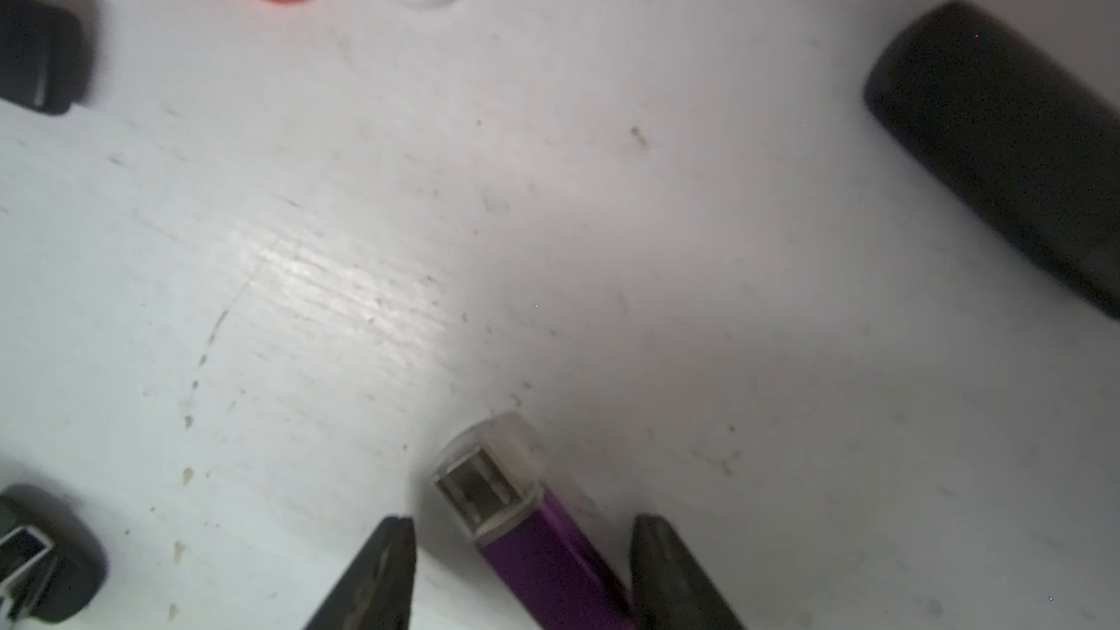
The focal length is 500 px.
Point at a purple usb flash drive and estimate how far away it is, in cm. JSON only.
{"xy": [530, 539], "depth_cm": 9.1}
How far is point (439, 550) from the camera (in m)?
0.10
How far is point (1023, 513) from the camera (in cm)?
8.8
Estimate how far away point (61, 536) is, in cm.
10.9
